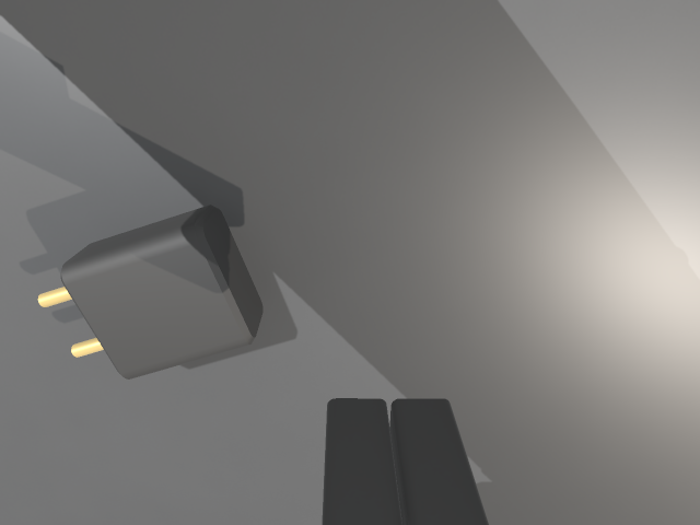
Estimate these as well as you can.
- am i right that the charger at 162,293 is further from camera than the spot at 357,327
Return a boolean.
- False
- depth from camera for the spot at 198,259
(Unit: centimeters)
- I'd say 12.8 cm.
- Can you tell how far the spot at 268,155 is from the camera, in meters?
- Estimated at 0.142 m.
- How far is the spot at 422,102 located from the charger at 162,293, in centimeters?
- It's about 9.1 cm.
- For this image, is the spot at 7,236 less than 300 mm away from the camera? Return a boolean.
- True
